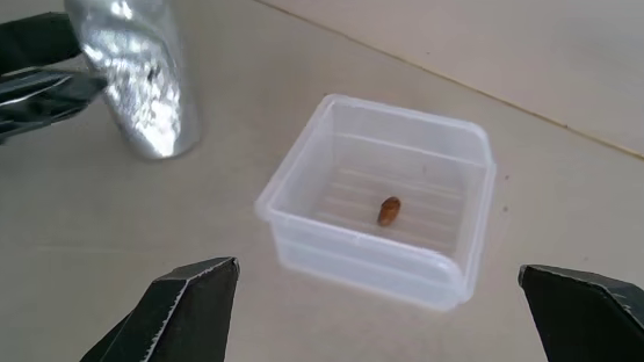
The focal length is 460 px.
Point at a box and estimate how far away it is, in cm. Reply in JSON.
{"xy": [362, 153], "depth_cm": 29.9}
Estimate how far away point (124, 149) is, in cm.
30.7
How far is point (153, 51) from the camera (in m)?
0.250
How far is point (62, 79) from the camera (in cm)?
22.0
